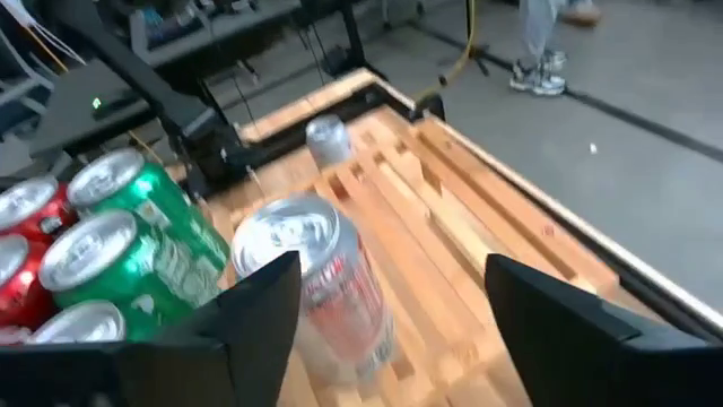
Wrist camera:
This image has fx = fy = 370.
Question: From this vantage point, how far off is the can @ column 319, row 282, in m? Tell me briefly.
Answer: Estimated at 0.16 m.

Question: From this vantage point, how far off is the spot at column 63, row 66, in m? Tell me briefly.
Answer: Estimated at 2.23 m.

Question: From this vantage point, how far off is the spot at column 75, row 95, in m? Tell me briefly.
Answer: Estimated at 1.09 m.

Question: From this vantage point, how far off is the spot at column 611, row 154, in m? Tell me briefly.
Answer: Estimated at 1.62 m.

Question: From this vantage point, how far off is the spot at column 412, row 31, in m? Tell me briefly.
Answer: Estimated at 2.97 m.

